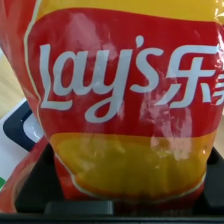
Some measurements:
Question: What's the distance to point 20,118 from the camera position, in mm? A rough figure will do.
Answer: around 170mm

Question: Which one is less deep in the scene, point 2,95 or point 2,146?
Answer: point 2,146

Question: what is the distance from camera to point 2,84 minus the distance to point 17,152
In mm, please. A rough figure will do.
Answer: around 107mm

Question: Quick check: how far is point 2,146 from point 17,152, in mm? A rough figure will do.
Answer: around 11mm

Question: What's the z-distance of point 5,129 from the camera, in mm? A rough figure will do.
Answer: around 155mm

